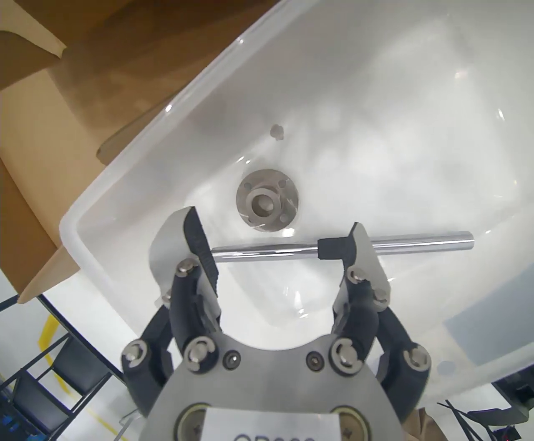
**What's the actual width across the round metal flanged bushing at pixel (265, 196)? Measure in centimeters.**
I'd put it at 5.3 cm.

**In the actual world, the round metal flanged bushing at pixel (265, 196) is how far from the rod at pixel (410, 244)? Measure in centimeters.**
approx 13.1 cm

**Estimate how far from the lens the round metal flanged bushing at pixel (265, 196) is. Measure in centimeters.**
It's roughly 16.6 cm from the lens.

